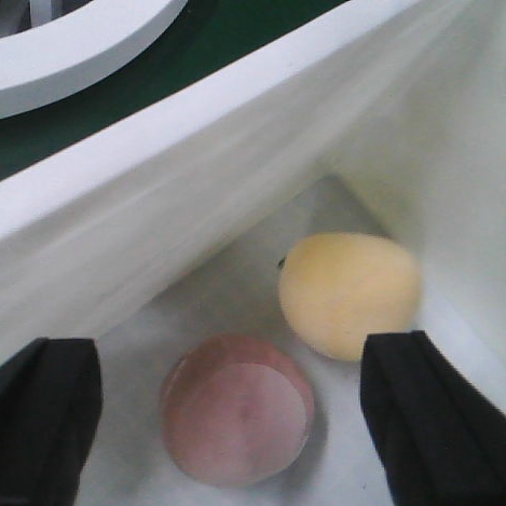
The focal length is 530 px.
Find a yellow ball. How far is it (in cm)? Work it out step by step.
Location: (349, 286)
Opposite edges: (280, 284), (417, 307)
Apparent size = √((417 − 280)² + (307 − 284)²) = 139 px
Physical size ≈ 8.0 cm
Depth = focal length × physical size ÷ apparent size = 530 × 8.0 ÷ 139 = 30.5 cm
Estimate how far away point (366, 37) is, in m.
0.175
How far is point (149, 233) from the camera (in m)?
0.171
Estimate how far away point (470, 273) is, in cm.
35.5
